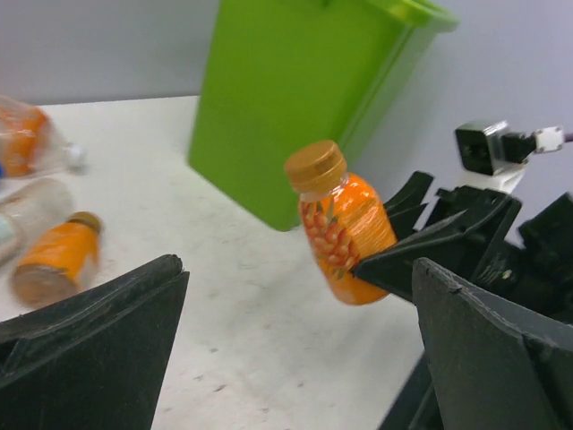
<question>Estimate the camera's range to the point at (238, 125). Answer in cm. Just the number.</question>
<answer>58.7</answer>
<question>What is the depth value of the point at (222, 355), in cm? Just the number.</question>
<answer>44.0</answer>
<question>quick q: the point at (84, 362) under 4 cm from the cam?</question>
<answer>no</answer>
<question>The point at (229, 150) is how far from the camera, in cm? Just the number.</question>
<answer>61.7</answer>
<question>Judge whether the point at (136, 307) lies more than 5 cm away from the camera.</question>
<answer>yes</answer>
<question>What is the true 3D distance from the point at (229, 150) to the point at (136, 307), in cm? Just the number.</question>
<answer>52.5</answer>
